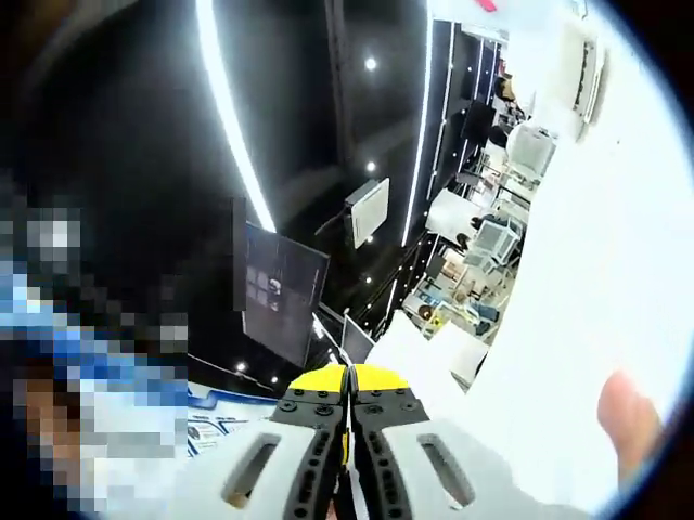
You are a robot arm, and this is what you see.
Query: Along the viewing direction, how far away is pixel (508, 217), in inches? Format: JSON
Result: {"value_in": 100.6}
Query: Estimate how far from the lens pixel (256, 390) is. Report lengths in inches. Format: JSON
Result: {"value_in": 147.9}
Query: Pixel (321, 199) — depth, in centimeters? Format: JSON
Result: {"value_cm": 300.4}
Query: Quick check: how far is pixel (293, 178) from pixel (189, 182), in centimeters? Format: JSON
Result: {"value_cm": 122.5}
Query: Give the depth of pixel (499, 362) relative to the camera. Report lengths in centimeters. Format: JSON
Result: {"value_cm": 35.3}
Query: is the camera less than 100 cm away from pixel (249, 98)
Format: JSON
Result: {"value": false}
